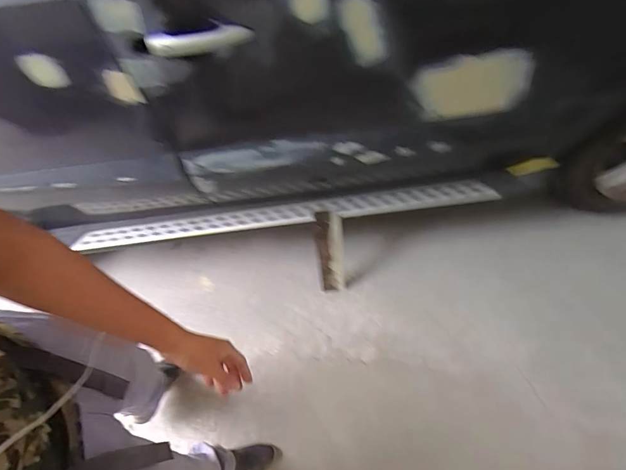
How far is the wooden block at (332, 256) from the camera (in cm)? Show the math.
Endpoints: (328, 211), (332, 291)
Actual span: about 29.5 cm
Apparent span = sqrt((332 - 328)^2 + (291 - 211)^2) = 80 px
Focal length: about 360 px
Distance = focal length * actual span / apparent span = 360 * 29.5 / 80 = 132.8 cm
